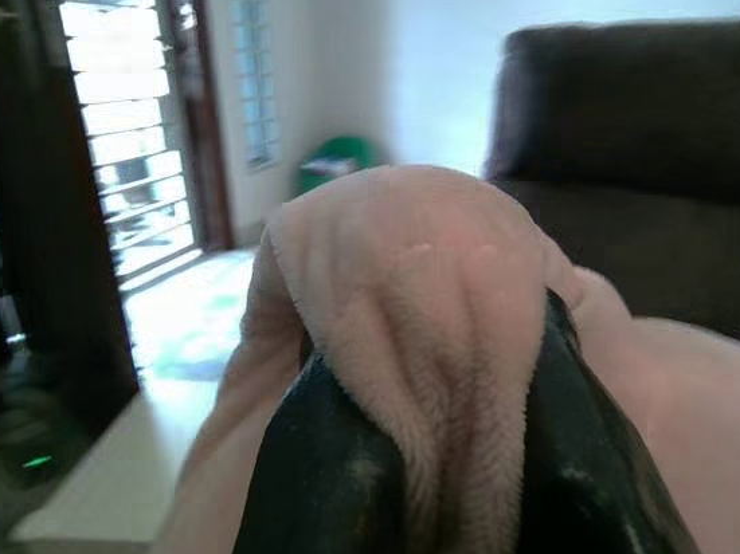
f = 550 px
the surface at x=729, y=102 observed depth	68.2 centimetres
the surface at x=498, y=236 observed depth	6.7 centimetres
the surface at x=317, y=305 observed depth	6.6 centimetres
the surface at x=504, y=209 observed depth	7.3 centimetres
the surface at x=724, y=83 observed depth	68.2 centimetres
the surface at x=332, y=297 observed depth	6.5 centimetres
